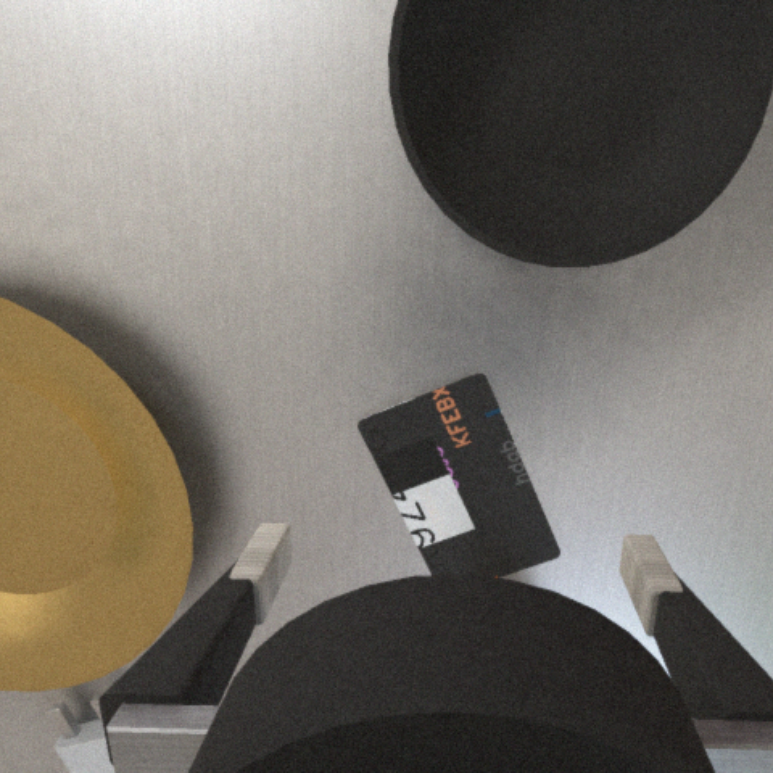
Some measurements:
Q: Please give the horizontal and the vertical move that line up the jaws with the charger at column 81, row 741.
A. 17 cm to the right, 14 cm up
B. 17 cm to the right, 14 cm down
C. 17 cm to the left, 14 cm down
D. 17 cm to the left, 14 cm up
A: C
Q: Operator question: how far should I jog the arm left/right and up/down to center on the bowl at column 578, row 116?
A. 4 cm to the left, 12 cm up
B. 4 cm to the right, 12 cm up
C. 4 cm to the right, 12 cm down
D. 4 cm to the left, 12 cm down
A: B
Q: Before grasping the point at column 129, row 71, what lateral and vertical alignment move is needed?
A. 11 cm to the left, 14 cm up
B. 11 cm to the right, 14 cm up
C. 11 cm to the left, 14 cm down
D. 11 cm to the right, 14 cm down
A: A
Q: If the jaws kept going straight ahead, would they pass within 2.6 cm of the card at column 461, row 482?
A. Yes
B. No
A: A
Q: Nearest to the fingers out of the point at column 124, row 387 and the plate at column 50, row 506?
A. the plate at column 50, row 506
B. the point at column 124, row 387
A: B
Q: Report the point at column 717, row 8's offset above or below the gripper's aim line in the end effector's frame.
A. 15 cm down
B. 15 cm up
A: B
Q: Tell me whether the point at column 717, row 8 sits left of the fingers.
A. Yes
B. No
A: B
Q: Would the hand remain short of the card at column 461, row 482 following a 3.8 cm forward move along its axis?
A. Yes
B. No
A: A
